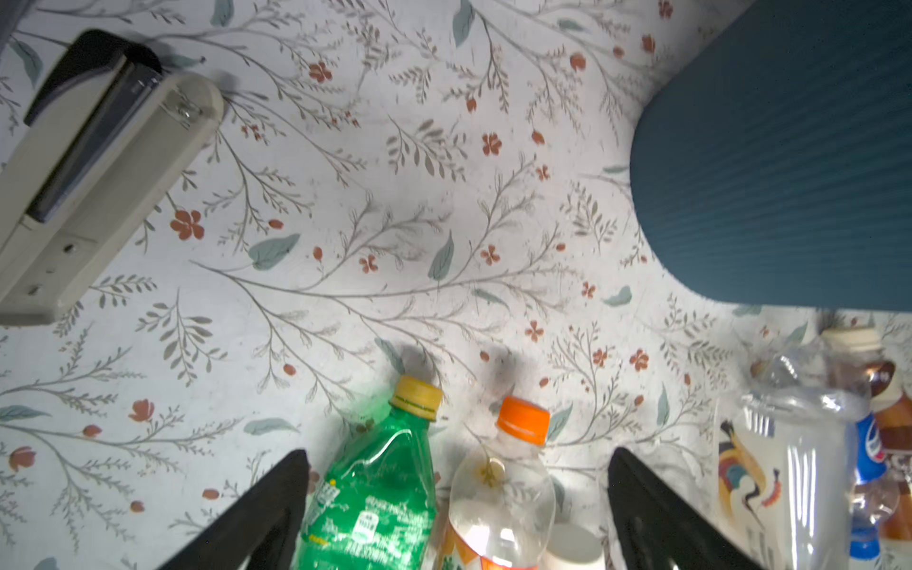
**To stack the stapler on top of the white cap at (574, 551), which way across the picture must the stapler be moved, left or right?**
right

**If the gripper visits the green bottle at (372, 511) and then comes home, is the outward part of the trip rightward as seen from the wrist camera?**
no

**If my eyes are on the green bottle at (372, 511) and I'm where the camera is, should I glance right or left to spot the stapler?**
left

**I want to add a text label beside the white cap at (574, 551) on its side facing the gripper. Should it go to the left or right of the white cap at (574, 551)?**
left

